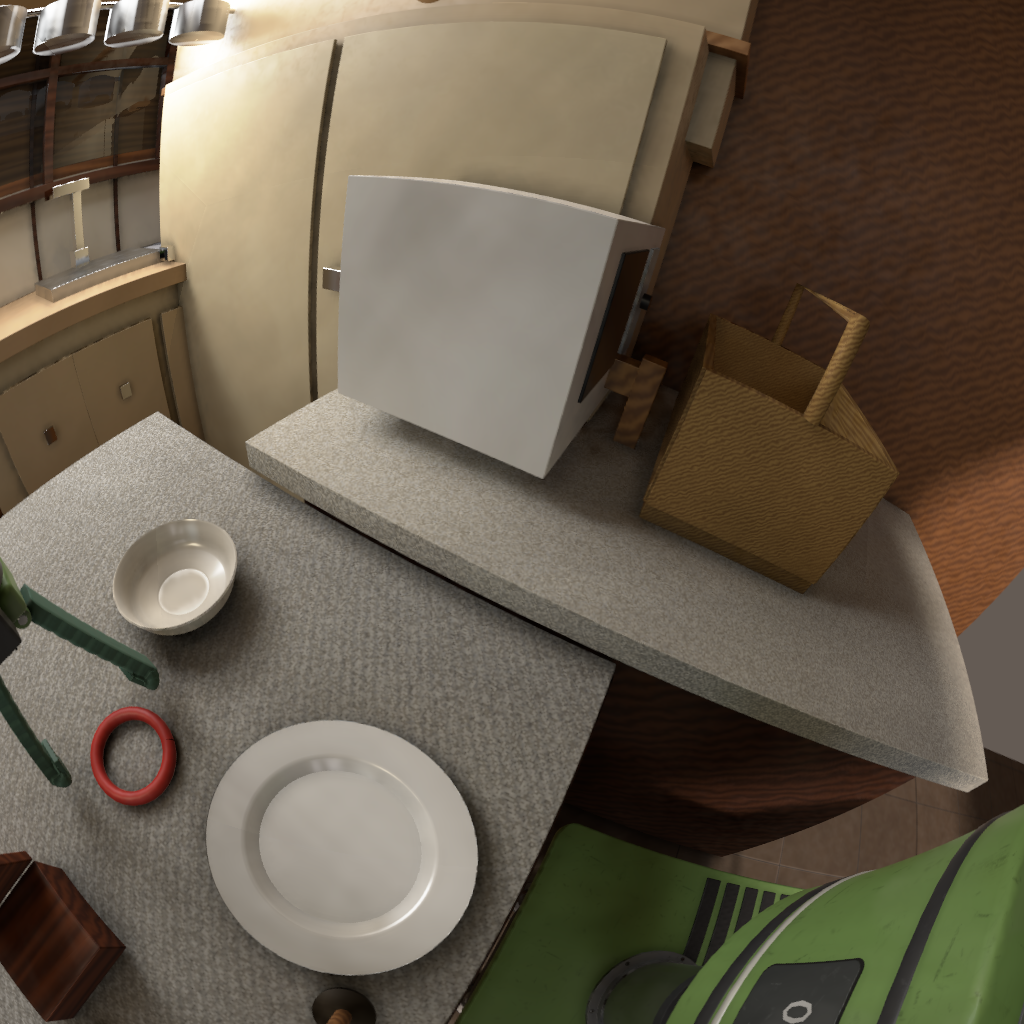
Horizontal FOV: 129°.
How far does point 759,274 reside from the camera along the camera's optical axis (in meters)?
0.84

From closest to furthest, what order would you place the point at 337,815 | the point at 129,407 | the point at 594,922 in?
the point at 337,815 → the point at 594,922 → the point at 129,407

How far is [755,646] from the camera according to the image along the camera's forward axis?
513mm

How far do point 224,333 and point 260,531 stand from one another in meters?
0.96

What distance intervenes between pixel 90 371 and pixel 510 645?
149.3cm

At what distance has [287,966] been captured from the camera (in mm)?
217

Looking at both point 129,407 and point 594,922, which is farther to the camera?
point 129,407

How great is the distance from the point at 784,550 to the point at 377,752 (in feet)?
1.93

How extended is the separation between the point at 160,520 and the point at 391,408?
0.41m

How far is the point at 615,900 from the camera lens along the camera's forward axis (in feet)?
1.61

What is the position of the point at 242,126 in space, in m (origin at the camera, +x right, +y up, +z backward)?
(-0.685, 0.980, -0.705)

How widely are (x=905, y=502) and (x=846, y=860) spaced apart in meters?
1.20

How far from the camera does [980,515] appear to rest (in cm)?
81.0

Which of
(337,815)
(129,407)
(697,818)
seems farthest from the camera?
(129,407)

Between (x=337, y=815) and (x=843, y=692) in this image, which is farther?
(x=843, y=692)

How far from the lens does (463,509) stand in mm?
601

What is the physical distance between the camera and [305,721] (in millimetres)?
410

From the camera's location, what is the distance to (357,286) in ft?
1.79

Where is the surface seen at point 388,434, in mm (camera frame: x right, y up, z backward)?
(-197, 124, -698)

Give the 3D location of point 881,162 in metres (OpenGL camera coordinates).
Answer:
(0.814, 0.770, -0.539)

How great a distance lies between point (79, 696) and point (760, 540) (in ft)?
3.03

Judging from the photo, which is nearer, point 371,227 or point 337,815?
point 337,815

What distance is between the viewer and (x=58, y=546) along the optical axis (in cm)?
45.5
